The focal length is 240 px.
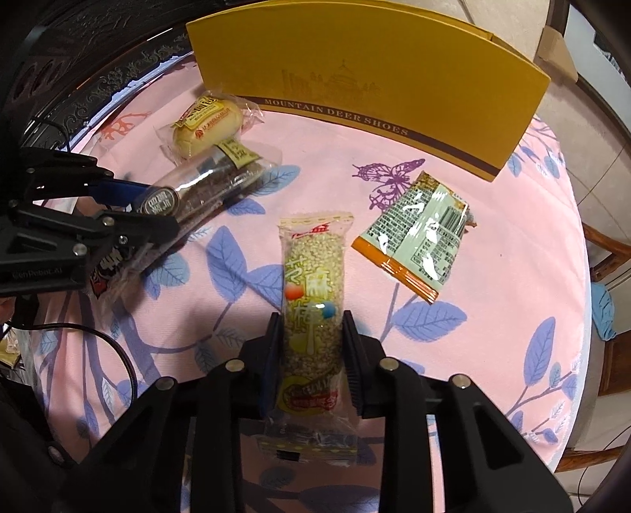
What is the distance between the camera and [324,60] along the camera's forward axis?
0.14 meters

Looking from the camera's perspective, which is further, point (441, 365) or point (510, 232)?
point (510, 232)

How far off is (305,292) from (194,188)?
3.70 inches

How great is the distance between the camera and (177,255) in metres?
0.15

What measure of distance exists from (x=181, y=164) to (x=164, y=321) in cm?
10.3

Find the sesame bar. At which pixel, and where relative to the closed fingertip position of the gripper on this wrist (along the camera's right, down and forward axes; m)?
[314,300], offset (-0.001, -0.018, -0.023)

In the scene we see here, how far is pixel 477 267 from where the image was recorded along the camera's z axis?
13.7cm

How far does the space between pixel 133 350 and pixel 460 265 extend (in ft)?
0.73

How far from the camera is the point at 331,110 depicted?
0.625ft

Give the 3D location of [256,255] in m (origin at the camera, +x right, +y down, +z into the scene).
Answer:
(-0.035, -0.002, 0.146)

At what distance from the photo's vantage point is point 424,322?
12.5 cm

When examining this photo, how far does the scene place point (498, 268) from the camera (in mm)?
136

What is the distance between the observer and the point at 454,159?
0.571 feet

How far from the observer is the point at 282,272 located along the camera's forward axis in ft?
0.42

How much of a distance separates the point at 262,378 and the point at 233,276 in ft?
0.26

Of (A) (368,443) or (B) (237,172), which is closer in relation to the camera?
(A) (368,443)

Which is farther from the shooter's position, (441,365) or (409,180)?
(409,180)

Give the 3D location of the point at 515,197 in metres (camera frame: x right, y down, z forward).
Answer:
(0.190, -0.056, 0.163)
